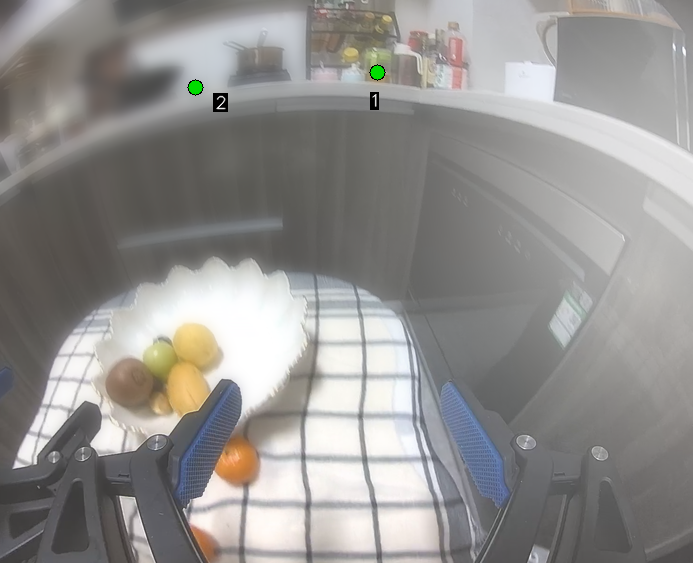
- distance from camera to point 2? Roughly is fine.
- Around 25 in.
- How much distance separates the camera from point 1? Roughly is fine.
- Around 28 in.
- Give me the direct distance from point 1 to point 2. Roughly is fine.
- Around 21 in.
